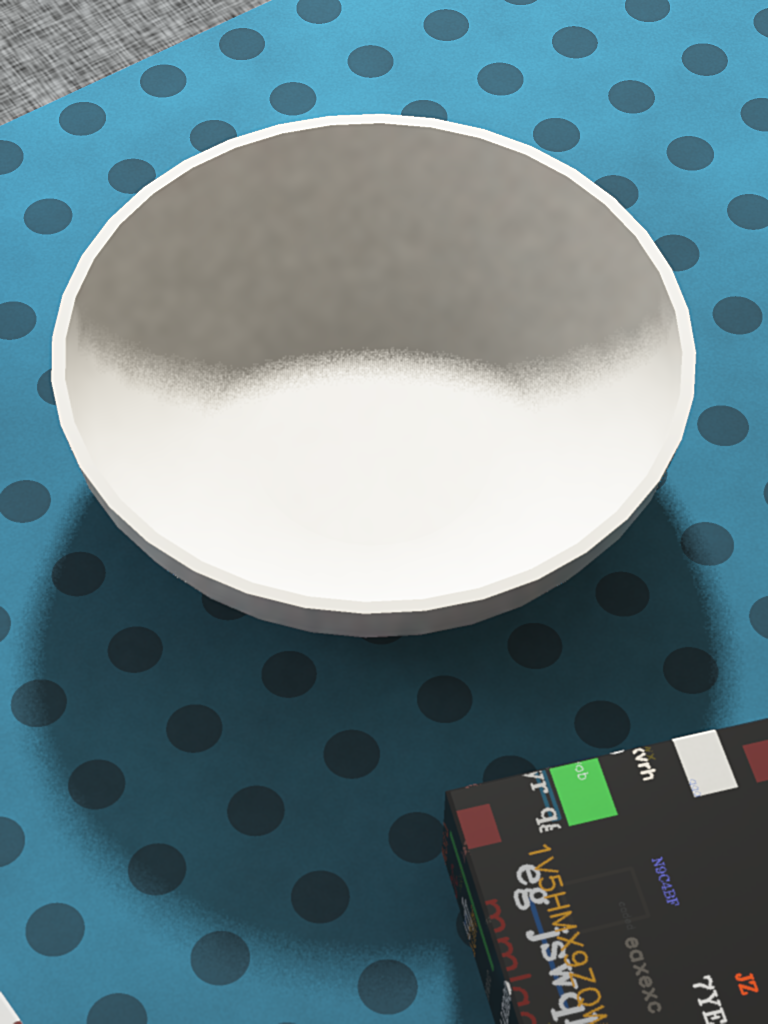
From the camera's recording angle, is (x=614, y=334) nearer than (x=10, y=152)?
Yes

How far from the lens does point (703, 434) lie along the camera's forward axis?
605mm

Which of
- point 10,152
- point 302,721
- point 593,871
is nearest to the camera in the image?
point 593,871

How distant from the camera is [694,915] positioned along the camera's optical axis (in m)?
0.499

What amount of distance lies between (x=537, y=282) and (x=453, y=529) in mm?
69

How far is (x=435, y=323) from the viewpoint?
0.618 metres

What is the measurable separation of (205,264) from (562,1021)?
0.215 m

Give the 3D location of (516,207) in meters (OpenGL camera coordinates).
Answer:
(0.032, 0.074, -0.610)

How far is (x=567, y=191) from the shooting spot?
0.599 metres

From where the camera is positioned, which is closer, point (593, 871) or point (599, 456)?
point (593, 871)

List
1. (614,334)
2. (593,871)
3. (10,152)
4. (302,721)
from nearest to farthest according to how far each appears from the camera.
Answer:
(593,871) < (302,721) < (614,334) < (10,152)

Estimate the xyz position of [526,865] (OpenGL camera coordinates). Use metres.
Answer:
(0.029, -0.071, -0.505)

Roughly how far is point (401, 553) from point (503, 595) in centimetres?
5.5

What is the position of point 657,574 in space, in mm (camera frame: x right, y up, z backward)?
(63, -14, -581)

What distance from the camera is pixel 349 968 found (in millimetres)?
522

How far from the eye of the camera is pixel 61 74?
1825 millimetres

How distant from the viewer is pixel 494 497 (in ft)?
1.929

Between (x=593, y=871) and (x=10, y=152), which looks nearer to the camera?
(x=593, y=871)

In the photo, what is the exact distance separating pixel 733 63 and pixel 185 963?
0.976ft

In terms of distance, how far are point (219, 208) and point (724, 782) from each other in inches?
7.56

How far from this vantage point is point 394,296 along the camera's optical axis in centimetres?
62.0

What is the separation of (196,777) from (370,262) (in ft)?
0.473

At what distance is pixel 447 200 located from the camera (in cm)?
61.6
